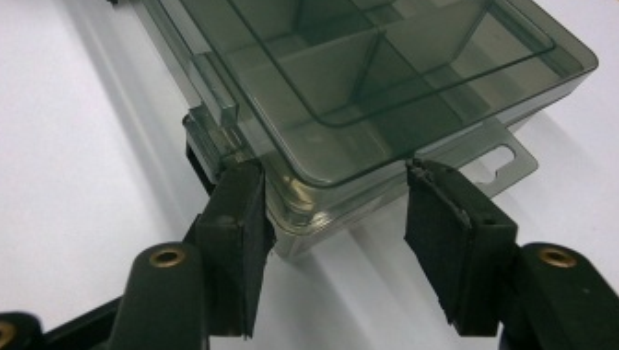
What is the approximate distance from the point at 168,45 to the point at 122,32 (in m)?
0.062

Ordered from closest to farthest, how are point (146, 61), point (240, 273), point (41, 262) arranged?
point (240, 273), point (41, 262), point (146, 61)

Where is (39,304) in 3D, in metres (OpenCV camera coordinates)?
(-0.081, 0.039, 0.118)

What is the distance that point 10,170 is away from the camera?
0.137 metres

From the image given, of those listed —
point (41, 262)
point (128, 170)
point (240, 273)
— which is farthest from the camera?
point (128, 170)

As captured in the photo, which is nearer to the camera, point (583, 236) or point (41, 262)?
point (41, 262)

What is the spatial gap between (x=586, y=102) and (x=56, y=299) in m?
0.248

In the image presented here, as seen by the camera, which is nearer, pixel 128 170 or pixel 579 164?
pixel 128 170

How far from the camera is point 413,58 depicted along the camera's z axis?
0.121 meters

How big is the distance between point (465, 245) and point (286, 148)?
0.127 feet

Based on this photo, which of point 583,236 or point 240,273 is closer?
point 240,273

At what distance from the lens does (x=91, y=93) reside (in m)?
0.158

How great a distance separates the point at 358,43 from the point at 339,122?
4.7 cm

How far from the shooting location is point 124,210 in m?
0.137

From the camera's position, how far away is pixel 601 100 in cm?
20.9

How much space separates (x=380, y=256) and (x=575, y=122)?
0.130m

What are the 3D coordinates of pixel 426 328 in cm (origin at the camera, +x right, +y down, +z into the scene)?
(3.9, 5.1, 13.5)

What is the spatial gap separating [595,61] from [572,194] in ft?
0.199

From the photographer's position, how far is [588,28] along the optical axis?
0.241m

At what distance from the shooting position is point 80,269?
12.5 cm

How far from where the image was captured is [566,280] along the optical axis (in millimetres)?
63

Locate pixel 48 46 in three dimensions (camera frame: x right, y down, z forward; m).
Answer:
(-0.110, -0.054, 0.166)

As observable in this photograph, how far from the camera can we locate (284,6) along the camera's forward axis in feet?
0.557
